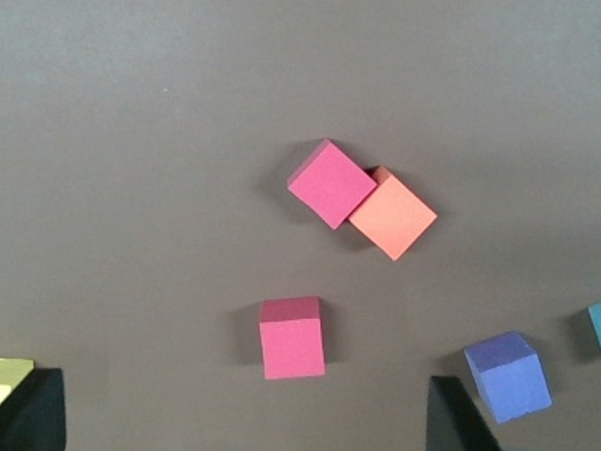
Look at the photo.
what depth is the spot at pixel (512, 147) at
In millimetres, please.
Approximately 636 mm
distance from camera to the spot at pixel (354, 142)? In millimetres, please.
Approximately 631 mm
What's the distance to the spot at pixel (404, 303) from the camera position? In millimetres, please.
Approximately 673 mm
Tell me how far into the scene the spot at pixel (436, 13) sits, measured from the camera. In millimetres, please.
Approximately 602 mm
